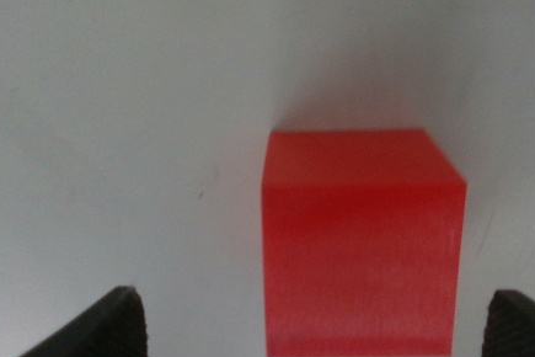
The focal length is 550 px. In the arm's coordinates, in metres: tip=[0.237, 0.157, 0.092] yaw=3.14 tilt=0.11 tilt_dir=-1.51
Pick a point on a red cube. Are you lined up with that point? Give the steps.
Red cube: at (363, 243)
Spot straight below the gripper: (309, 301)
Gap right in the picture ≈ 0.012 m
Gap up in the picture ≈ 0.015 m
Picture right, in the arm's axes = (cos(yaw), sin(yaw)) = (cos(3.14), sin(3.14)) = (-1.000, 0.002)
Picture up, in the arm's axes = (-sin(yaw), cos(yaw)) = (-0.002, -1.000)
Move = gap right × picture right + gap up × picture up = 0.012 × (-1.000, 0.002) + 0.015 × (-0.002, -1.000) = (-0.012, -0.015) m
Goal = tip + move = (0.237, 0.157) + (-0.012, -0.015) = (0.225, 0.142) m
Distance to move = √((-0.012)² + (-0.015)²) = 0.019 m
Lined up (within 0.02 m)? 0.019 < 0.02, so yes
